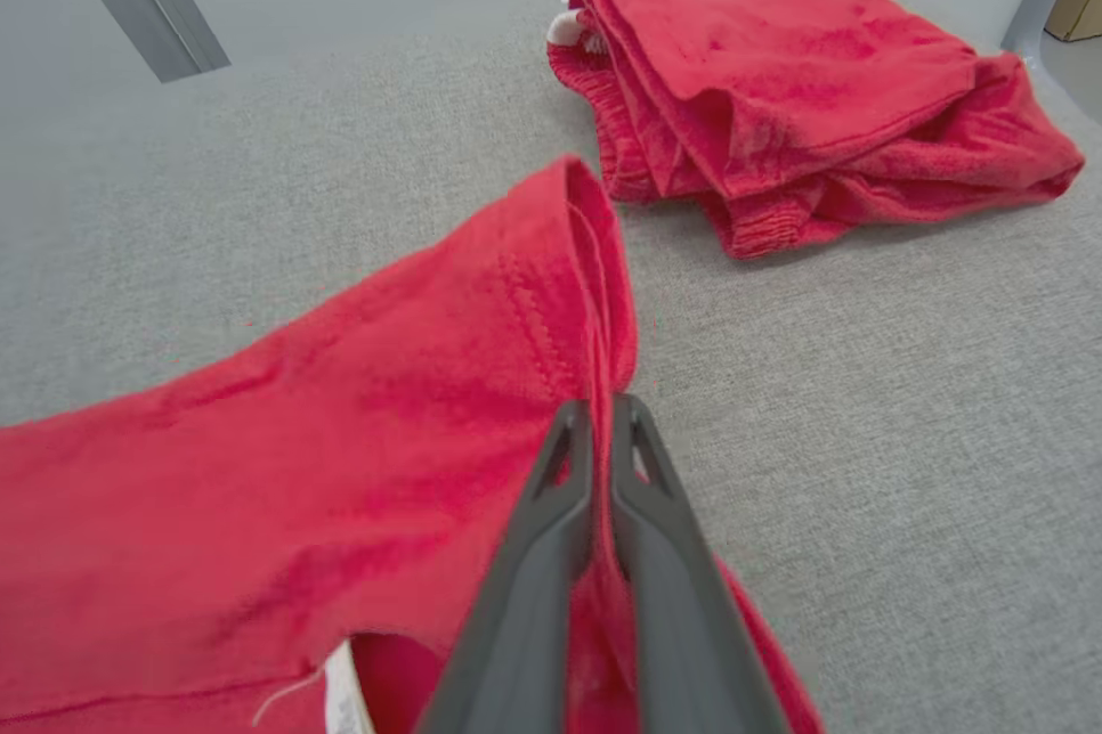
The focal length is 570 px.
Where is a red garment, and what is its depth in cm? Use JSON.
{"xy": [791, 102], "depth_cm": 16.3}
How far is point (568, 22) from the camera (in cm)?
21.4
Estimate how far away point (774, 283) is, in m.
0.188
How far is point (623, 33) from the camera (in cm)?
17.9
